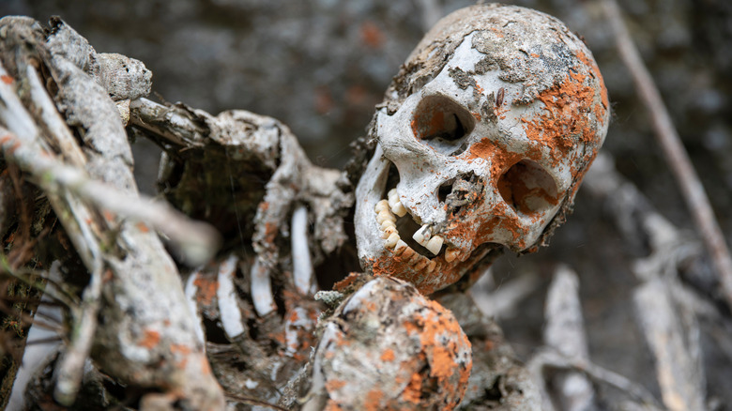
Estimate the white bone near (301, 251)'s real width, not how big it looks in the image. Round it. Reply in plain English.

Probably around 1 cm.

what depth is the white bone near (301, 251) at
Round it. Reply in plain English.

I'd say 57 cm.

